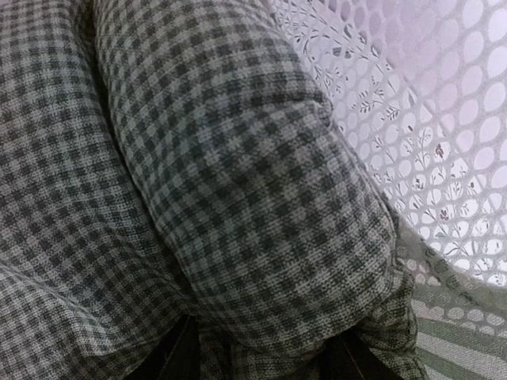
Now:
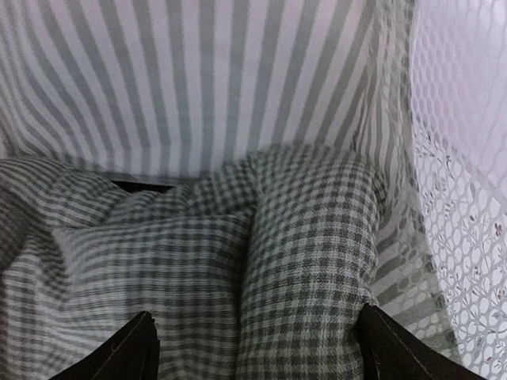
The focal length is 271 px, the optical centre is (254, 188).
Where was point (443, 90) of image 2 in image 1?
out of view
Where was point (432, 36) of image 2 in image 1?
out of view
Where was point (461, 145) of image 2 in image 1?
[399, 57]
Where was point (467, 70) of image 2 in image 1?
out of view
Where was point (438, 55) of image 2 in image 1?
out of view
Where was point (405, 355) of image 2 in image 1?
on the gripper
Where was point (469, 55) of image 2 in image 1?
out of view
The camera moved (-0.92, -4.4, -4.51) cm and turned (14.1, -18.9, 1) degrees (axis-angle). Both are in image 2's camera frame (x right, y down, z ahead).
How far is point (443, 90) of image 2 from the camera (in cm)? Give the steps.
Match in image 1: out of view, so can't triangulate
Depth by eye ≈ 24.8 cm
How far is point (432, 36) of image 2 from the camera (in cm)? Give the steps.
Match in image 1: out of view, so can't triangulate
Depth by eye ≈ 21.8 cm
